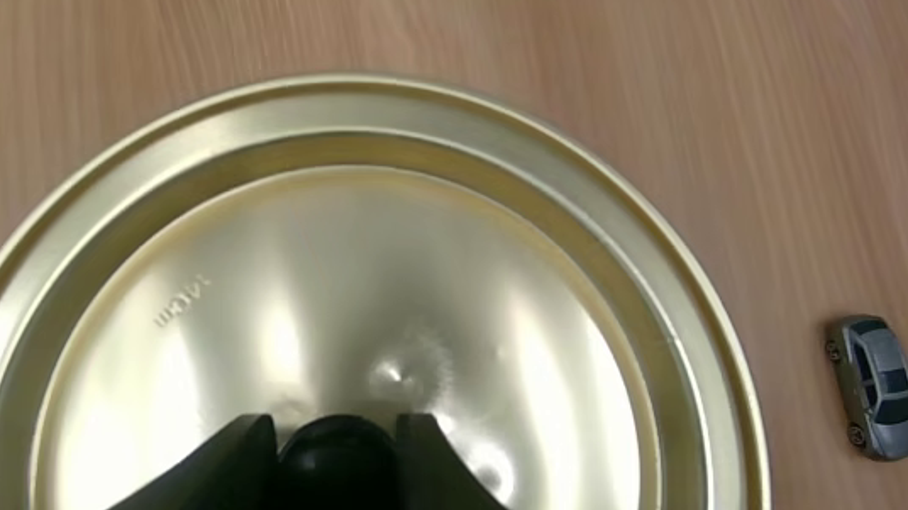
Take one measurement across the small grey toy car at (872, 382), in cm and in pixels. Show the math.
True size ≈ 6.7 cm
Opposite edges: (855, 315), (893, 459)
Size in the image = √((893 - 855)² + (459 - 315)²) = 149 px
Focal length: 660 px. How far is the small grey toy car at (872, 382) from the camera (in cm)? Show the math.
Distance = focal length × true size / size in the image = 660 × 6.7 / 149 = 29.7 cm
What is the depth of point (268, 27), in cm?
30.4
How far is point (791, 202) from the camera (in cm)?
33.4
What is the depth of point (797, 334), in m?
0.319
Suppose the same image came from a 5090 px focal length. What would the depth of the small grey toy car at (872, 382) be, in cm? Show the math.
Distance = focal length × true size / size in the image = 5090 × 6.7 / 149 = 228.9 cm
